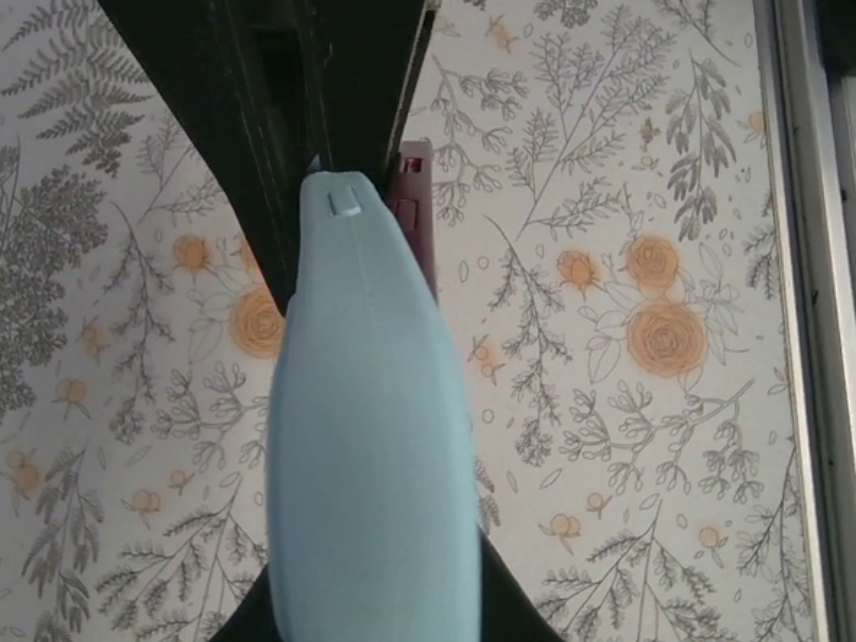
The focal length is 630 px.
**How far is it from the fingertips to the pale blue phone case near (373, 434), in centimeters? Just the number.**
2.8

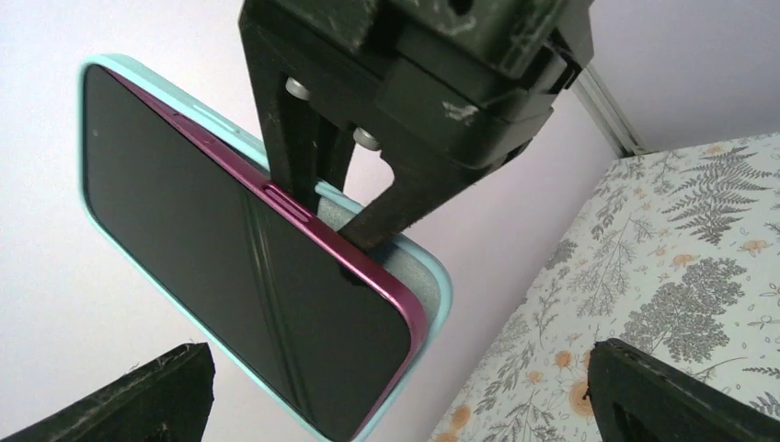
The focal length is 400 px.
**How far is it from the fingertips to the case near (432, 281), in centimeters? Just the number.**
2.5

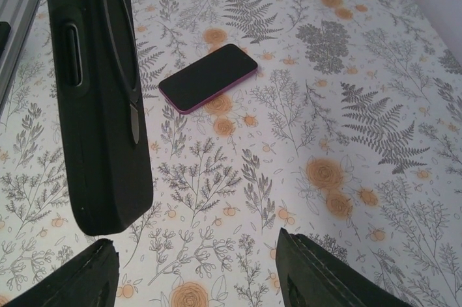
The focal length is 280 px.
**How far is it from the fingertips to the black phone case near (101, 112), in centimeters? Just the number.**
5.6

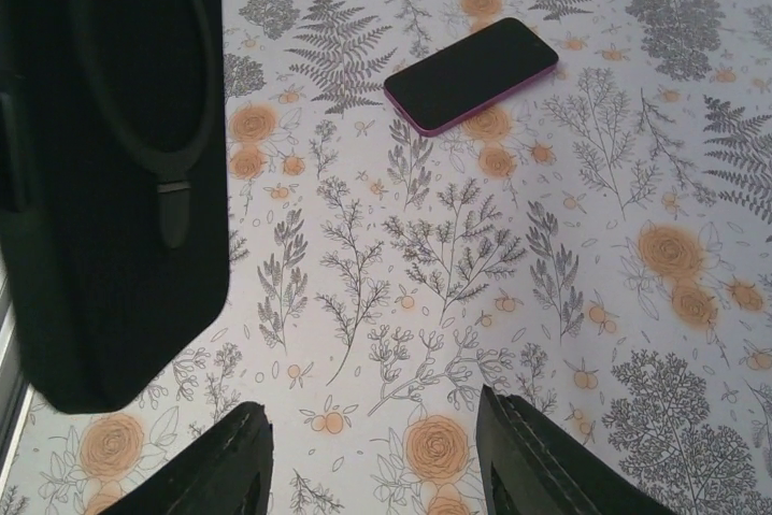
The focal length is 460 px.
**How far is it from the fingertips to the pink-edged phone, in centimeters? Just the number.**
36.8

